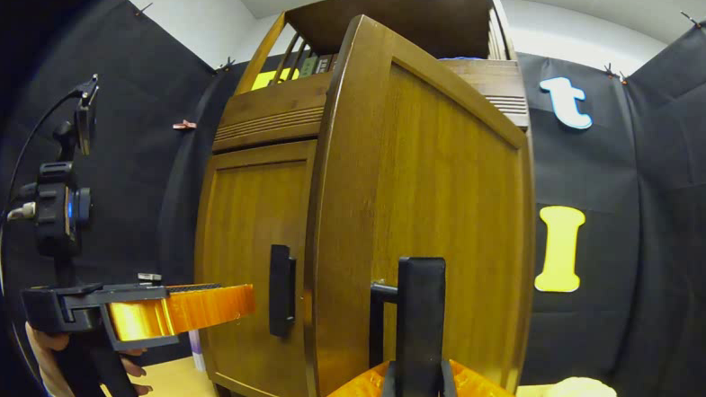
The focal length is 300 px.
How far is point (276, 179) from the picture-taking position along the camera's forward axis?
44.9cm

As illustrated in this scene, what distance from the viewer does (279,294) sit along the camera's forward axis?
1.223 ft

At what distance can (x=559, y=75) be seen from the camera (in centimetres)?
86.8

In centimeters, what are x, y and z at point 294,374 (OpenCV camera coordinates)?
(-10.9, 30.4, 37.2)

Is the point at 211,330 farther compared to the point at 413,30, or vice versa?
the point at 413,30

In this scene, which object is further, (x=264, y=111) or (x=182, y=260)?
(x=182, y=260)

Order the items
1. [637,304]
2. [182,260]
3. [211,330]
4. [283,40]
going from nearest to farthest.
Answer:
[211,330], [637,304], [182,260], [283,40]

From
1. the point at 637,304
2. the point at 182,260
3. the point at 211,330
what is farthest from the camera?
the point at 182,260

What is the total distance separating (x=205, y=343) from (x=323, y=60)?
904 mm

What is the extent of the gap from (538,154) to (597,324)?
734 millimetres

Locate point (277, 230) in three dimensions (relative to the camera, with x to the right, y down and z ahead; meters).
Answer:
(-0.115, 0.051, 0.422)

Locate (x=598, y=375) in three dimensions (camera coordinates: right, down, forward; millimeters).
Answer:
(866, 731, 567)

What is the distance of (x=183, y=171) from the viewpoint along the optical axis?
110.7 cm

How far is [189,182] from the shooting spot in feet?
3.672

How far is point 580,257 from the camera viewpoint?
2.350 ft

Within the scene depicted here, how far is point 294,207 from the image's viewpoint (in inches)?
16.61

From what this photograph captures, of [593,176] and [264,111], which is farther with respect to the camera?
[593,176]

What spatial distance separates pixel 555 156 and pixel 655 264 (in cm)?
58.2

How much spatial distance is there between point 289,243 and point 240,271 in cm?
11.0

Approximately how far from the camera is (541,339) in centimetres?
70.1

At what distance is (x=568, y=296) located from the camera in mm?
703

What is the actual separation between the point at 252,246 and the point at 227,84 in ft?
3.819

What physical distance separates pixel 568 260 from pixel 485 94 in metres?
0.752
